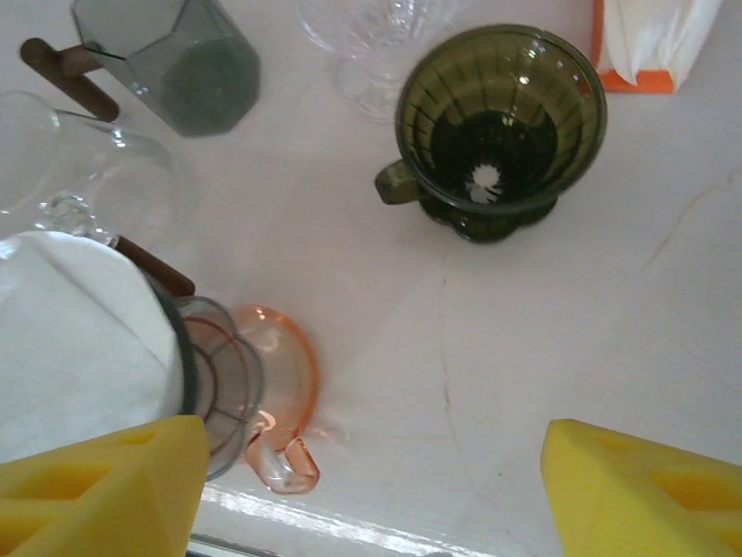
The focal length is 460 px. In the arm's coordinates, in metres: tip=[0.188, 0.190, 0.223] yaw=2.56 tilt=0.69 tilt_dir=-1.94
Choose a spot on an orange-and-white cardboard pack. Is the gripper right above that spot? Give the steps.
Orange-and-white cardboard pack: at (647, 41)
Where the gripper would land: (429, 396)
Gap right in the picture ~ 0.136 m
Gap up in the picture ~ 0.209 m
Picture right, in the arm's axes = (cos(yaw), sin(yaw)) = (cos(2.56), sin(2.56)) = (-0.836, 0.549)
Picture up, in the arm's axes = (-sin(yaw), cos(yaw)) = (-0.549, -0.836)
Move = gap right * picture right + gap up * picture up = 0.136 * (-0.836, 0.549) + 0.209 * (-0.549, -0.836) = (-0.228, -0.100) m
Target = tip + move = (0.188, 0.190) + (-0.228, -0.100) = (-0.040, 0.090) m
Distance to move = sqrt((-0.228)**2 + (-0.100)**2) = 0.249 m
Lined up (within 0.02 m)? 0.249 >= 0.02, so no
